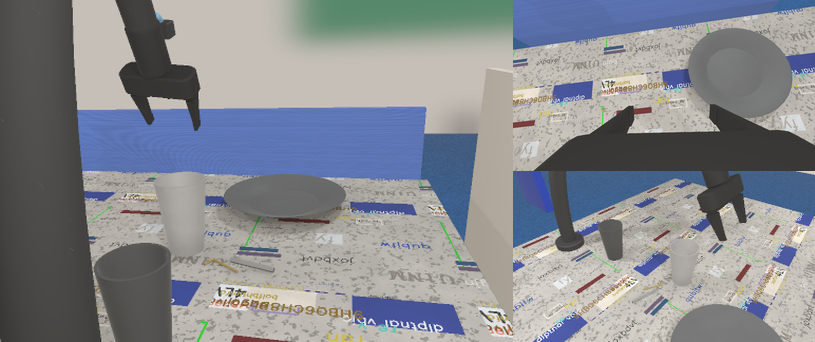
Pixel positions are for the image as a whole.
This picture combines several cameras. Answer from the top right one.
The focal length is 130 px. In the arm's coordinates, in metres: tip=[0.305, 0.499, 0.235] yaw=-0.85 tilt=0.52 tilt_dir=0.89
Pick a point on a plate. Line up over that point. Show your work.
Plate: at (740, 72)
Where the gripper would land: (673, 119)
Offset right in the picture ≈ 0.173 m
Offset up in the picture ≈ 0.111 m
Picture right, in the arm's axes = (cos(yaw), sin(yaw)) = (cos(-0.85), sin(-0.85)) = (0.660, -0.751)
Picture up, in the arm's axes = (-sin(yaw), cos(yaw)) = (0.751, 0.660)
Move = offset right × picture right + offset up × picture up = 0.173 × (0.660, -0.751) + 0.111 × (0.751, 0.660) = (0.198, -0.057) m
Target = tip + move = (0.305, 0.499) + (0.198, -0.057) = (0.503, 0.442) m
Distance to move = √(0.198² + (-0.057)²) = 0.206 m
Lined up already (within 0.02 m)? 0.206 ≥ 0.02, so no
